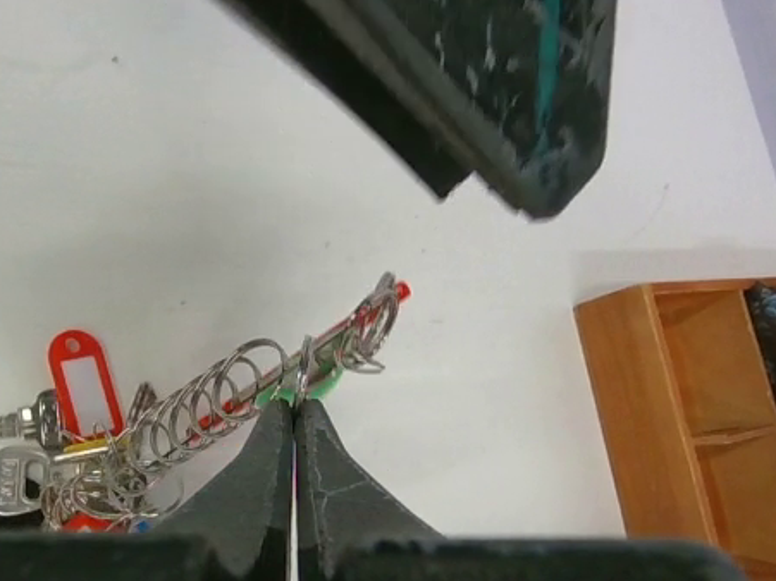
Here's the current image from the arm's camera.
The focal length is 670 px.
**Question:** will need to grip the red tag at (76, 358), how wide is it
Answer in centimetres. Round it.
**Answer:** 2

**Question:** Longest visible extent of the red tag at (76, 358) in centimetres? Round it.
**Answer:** 4

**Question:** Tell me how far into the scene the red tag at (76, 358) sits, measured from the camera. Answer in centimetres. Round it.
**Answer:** 26

